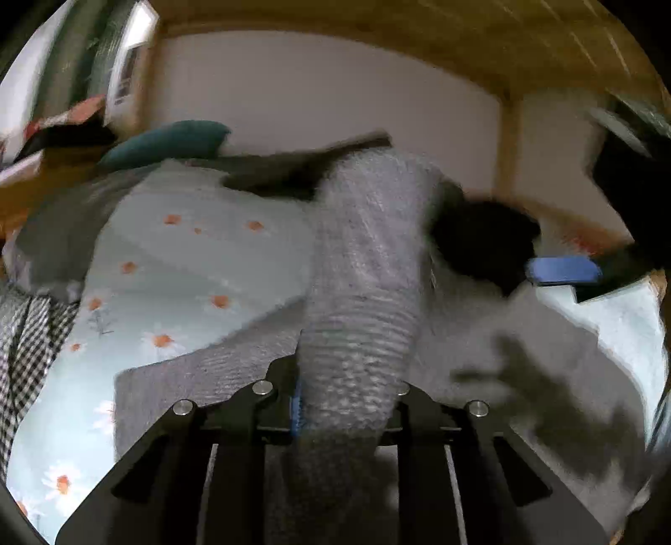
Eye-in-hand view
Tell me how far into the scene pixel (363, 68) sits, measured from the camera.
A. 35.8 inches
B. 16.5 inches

A

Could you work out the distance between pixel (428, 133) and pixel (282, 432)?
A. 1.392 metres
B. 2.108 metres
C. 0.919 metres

A

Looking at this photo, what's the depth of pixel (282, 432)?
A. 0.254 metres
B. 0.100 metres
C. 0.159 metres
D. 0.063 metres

D

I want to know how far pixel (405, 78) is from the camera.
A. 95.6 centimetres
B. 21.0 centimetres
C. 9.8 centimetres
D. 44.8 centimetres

A

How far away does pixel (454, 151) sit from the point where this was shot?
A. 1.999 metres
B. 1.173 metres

B

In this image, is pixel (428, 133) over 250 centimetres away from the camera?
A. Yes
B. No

B

